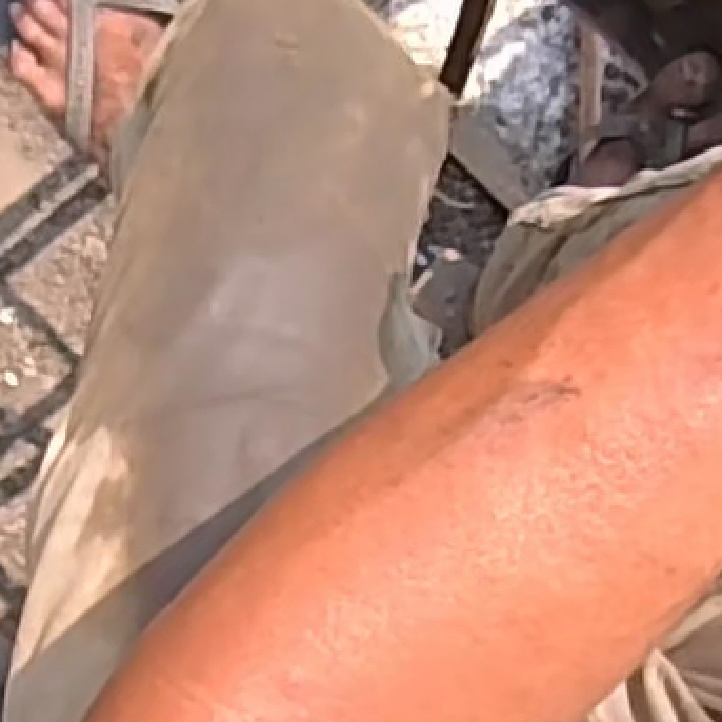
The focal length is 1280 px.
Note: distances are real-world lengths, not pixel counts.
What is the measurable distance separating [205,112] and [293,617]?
258 millimetres

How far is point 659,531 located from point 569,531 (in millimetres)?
19

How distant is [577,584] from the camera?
25.8cm

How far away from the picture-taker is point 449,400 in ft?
0.874

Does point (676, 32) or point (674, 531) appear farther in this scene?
point (676, 32)

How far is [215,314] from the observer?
16.94 inches

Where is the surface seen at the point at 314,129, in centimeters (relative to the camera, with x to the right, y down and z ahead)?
(-1.7, -8.4, 46.5)

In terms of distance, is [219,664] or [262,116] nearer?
[219,664]

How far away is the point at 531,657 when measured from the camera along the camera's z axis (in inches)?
10.35

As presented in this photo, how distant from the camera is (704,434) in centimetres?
25.3

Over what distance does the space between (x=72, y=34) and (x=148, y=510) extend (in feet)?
1.700

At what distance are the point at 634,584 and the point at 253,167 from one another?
245 millimetres

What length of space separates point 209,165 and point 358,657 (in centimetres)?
24.6

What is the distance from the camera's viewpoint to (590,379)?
25.8 cm

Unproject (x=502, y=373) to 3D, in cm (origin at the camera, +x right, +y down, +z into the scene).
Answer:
(2.9, 0.3, 26.5)

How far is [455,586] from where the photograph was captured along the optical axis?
255 millimetres

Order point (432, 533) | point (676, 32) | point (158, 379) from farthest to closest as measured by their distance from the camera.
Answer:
point (676, 32) > point (158, 379) > point (432, 533)

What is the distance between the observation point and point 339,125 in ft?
1.535

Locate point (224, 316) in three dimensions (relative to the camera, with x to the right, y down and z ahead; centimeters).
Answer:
(-4.6, -1.5, 43.1)

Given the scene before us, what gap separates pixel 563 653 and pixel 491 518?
0.114 ft

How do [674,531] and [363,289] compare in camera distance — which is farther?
[363,289]

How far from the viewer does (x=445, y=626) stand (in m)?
0.257

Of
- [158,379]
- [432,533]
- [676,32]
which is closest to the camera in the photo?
[432,533]
